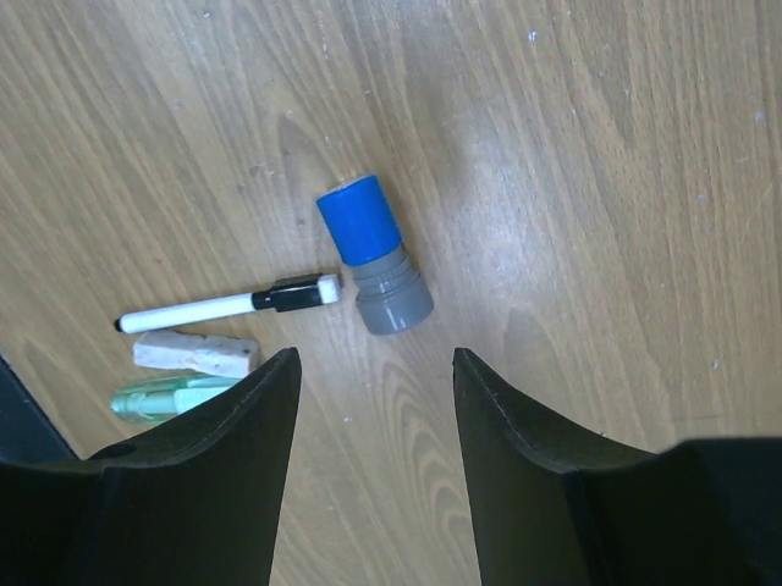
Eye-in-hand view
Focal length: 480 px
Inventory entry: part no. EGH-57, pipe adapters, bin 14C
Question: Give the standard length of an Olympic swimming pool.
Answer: 50 meters

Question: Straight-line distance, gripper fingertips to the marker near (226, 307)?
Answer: about 105 mm

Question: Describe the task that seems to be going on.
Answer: A gripper seems to be getting ready to pick up one of the small objects on a wooden surface.

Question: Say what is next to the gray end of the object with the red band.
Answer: The band is blue, not red; a marker's capped end is next to the gray end.

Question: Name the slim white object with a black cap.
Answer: A marker

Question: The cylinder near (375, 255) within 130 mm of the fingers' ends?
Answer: yep

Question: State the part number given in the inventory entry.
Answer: EGH-57

